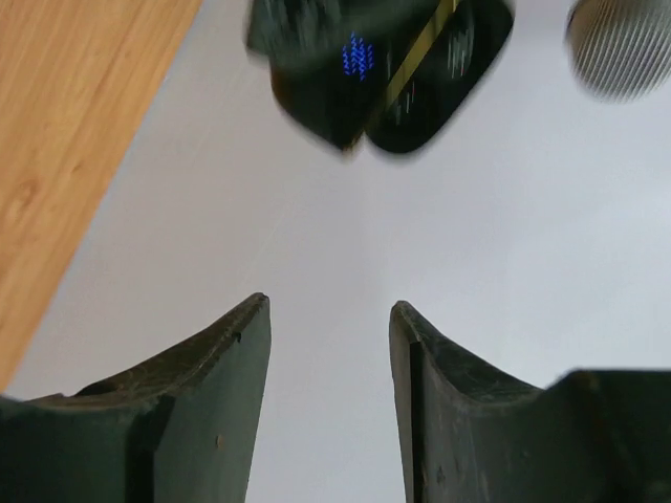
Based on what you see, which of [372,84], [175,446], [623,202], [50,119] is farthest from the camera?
[623,202]

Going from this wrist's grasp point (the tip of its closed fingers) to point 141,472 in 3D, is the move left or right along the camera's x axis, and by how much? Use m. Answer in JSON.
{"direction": "left", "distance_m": 0.023}

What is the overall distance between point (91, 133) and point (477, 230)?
51.2 centimetres

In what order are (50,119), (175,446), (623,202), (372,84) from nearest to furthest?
(175,446), (372,84), (50,119), (623,202)

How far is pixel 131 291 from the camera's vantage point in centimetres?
67.6

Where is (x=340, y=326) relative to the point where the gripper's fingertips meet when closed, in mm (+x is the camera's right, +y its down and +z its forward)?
(10, 93, 517)

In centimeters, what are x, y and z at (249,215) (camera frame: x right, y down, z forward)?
(-12.3, -5.2, 64.7)

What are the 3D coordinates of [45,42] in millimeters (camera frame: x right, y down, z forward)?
(-260, -188, 406)

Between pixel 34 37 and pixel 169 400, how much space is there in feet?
1.488

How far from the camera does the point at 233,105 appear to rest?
623mm

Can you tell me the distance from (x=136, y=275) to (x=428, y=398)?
2.203 feet

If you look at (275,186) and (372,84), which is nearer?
(372,84)

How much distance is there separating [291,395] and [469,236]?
0.356m

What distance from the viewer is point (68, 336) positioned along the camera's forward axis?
0.694 metres

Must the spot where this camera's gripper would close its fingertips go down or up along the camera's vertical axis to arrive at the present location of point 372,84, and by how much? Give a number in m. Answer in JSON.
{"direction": "up", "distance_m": 0.055}

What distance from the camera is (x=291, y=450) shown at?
0.703 metres

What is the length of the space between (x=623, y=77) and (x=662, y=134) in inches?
20.49

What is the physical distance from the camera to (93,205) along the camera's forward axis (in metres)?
0.641

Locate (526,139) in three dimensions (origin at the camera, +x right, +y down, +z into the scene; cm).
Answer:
(26.0, -15.2, 60.1)

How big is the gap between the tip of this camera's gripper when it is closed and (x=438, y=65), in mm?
80

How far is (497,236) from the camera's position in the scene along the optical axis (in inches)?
24.61

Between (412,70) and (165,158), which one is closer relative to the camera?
(412,70)

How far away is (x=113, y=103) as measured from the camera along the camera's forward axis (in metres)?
0.546

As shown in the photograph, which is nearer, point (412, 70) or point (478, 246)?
point (412, 70)

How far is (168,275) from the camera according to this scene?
66.9cm

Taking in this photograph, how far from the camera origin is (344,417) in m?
0.690

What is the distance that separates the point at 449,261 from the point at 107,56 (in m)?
0.492
